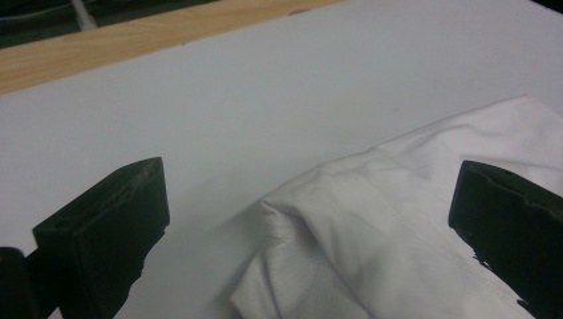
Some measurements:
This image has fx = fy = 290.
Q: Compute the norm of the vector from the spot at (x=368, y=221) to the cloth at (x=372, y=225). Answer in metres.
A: 0.003 m.
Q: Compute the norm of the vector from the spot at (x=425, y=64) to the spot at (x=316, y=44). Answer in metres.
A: 0.096 m.
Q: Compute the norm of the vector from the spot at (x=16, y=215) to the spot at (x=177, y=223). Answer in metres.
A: 0.079 m.
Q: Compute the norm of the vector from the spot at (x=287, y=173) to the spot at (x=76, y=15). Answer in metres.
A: 1.546 m.
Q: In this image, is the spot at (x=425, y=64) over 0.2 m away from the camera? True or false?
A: True.
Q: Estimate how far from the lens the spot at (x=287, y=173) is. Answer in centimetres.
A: 16.9 cm.
